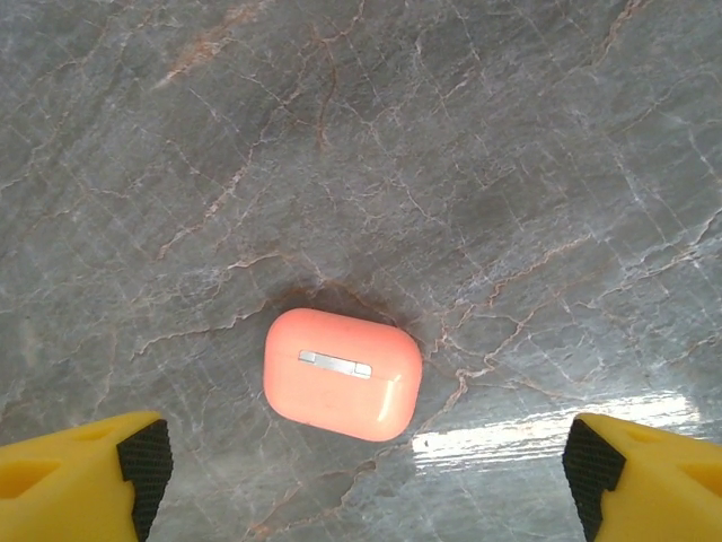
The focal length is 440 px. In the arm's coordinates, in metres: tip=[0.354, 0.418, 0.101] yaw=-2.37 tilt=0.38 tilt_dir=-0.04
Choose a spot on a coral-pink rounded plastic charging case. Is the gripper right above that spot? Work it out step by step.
Coral-pink rounded plastic charging case: pixel (341, 374)
Spot straight below the gripper: (422, 323)
Gap right in the picture ~ -0.025 m
Gap up in the picture ~ -0.014 m
Picture right, in the arm's axes = (cos(yaw), sin(yaw)) = (cos(-2.37), sin(-2.37)) = (-0.717, -0.697)
Picture up, in the arm's axes = (-sin(yaw), cos(yaw)) = (0.697, -0.717)
Move = gap right * picture right + gap up * picture up = -0.025 * (-0.717, -0.697) + (-0.014) * (0.697, -0.717) = (0.008, 0.027) m
Goal = tip + move = (0.354, 0.418) + (0.008, 0.027) = (0.362, 0.445) m
Length of the move = sqrt(0.008**2 + 0.027**2) = 0.028 m
Lined up (within 0.02 m)? 0.028 >= 0.02, so no
